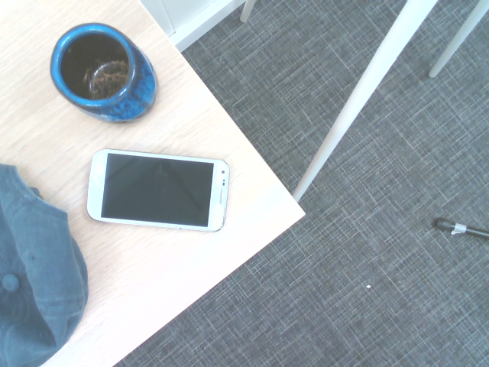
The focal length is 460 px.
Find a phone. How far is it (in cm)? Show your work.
Position in the image: (143, 189)
Edge pixels: (88, 183), (226, 197)
Apparent size = sqrt((226 - 88)^2 + (197 - 183)^2) = 139 px
Physical size ≈ 12.8 cm
Distance = focal length * physical size / apparent size = 460 * 12.8 / 139 = 42.4 cm
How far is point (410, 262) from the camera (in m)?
1.167
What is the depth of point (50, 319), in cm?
37.3
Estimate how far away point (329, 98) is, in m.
1.214
